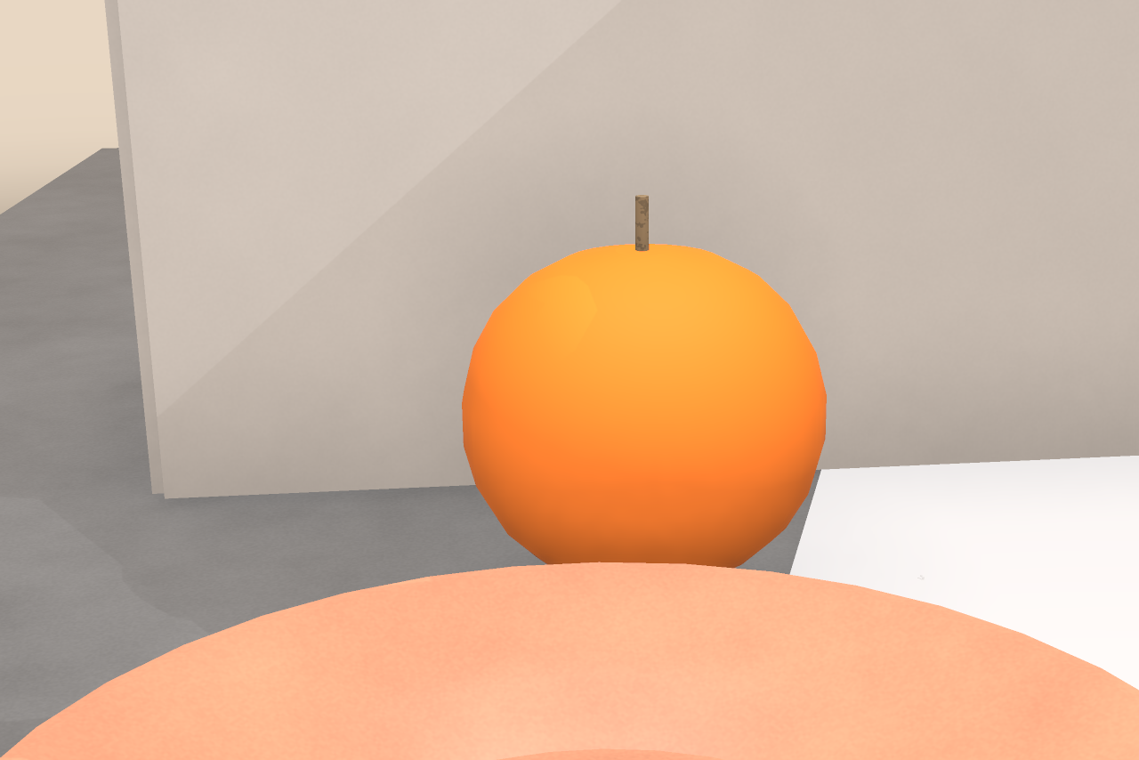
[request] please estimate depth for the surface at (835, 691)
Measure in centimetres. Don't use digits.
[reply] Twenty-five centimetres.
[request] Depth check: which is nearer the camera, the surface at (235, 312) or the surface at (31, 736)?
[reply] The surface at (31, 736).
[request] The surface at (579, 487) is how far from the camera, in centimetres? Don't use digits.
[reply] Twenty-nine centimetres.
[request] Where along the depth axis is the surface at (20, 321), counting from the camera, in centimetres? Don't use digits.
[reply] Fifty-three centimetres.
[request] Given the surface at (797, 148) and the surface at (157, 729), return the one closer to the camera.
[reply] The surface at (157, 729).
